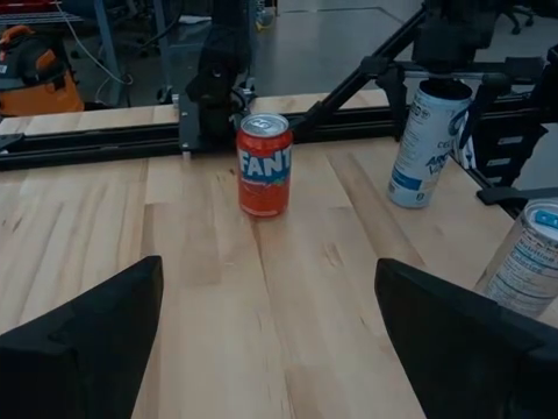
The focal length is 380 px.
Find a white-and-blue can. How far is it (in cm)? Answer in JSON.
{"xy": [441, 105], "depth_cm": 40.8}
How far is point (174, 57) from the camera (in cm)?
294.3
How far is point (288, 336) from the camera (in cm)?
36.3
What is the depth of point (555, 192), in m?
1.80
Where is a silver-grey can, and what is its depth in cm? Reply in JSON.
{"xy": [553, 240], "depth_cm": 27.3}
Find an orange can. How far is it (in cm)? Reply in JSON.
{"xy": [264, 134], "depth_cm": 41.3}
